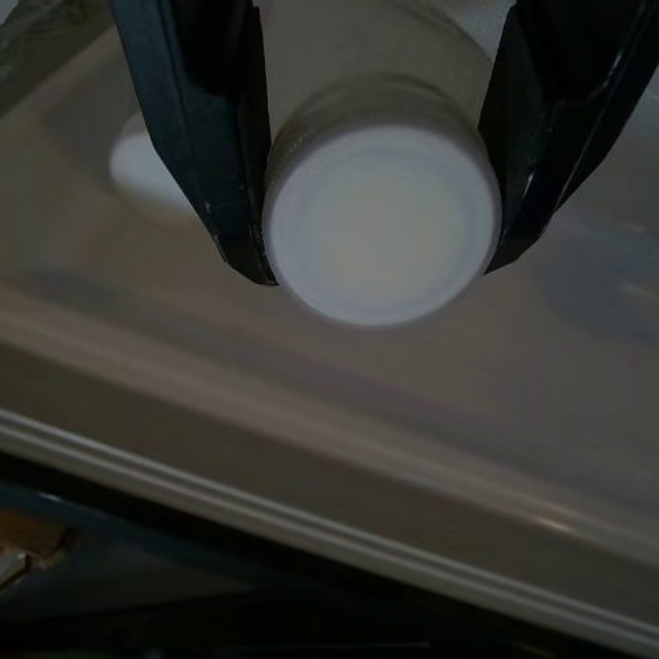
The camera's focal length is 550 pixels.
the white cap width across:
0.033 m
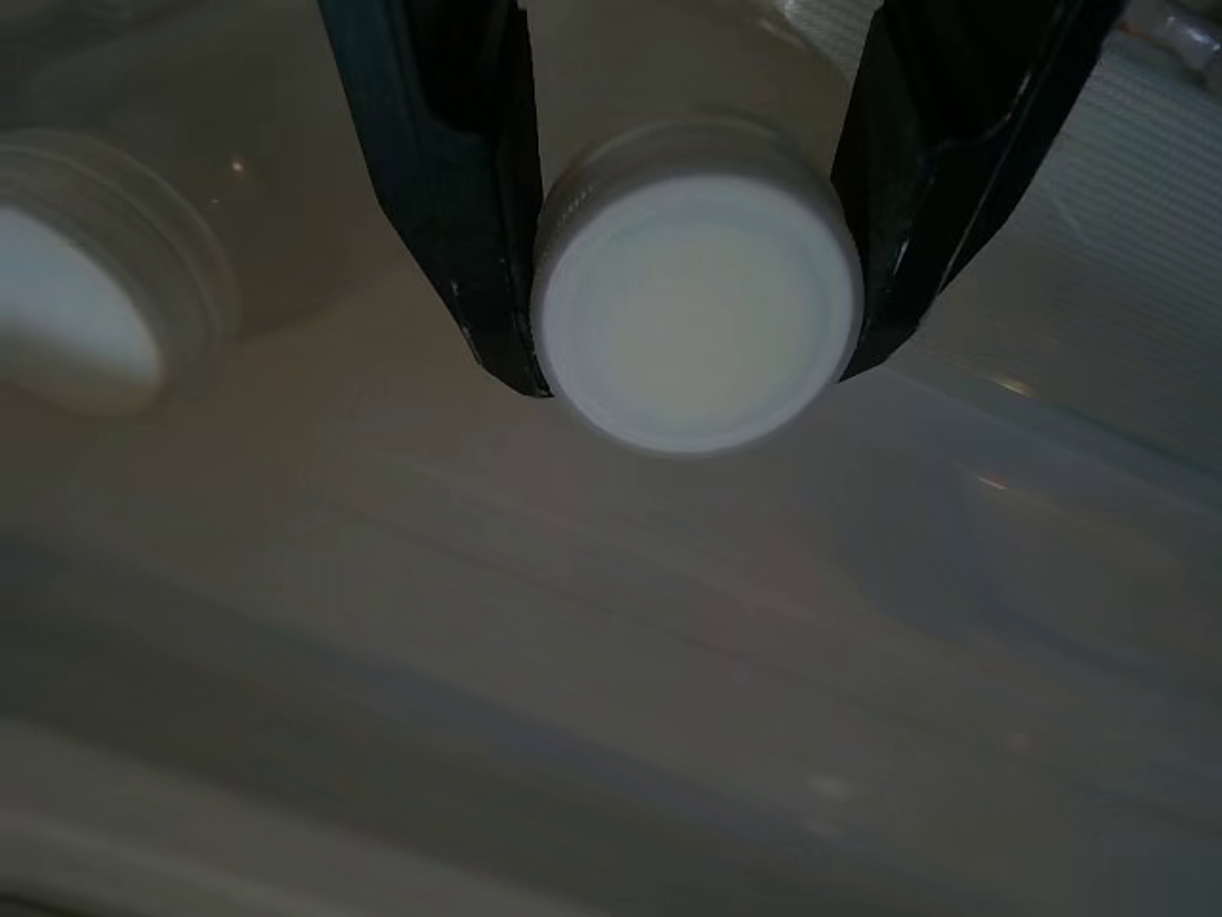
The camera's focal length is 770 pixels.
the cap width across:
0.033 m
